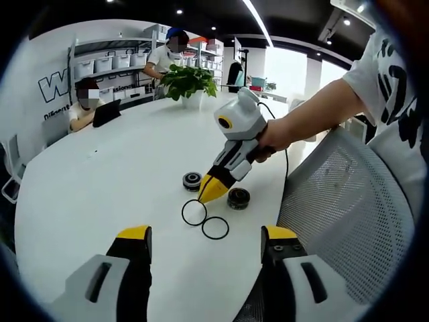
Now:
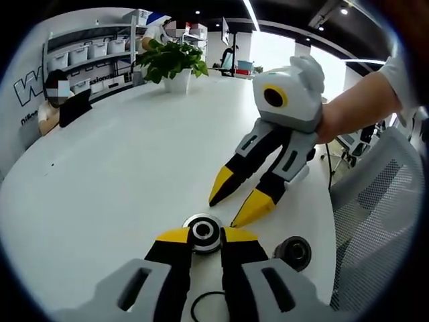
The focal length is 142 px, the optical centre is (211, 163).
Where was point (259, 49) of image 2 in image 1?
[272, 65]
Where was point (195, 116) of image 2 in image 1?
[202, 128]
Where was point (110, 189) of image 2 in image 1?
[146, 164]
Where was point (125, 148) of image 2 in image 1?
[155, 145]
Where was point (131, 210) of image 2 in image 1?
[158, 173]
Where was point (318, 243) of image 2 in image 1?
[263, 201]
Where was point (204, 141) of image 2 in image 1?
[204, 144]
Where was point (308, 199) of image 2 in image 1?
[263, 178]
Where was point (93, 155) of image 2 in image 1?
[131, 147]
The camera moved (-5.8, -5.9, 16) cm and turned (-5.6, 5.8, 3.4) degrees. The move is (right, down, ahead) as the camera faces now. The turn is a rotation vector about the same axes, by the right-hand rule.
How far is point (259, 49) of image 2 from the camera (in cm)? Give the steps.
Match in image 1: (272, 65)
Lens distortion: too large to triangulate
Depth by eye: about 364.3 cm
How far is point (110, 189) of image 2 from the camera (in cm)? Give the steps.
Match in image 1: (146, 164)
Lens distortion: too large to triangulate
Depth by eye: about 17.2 cm
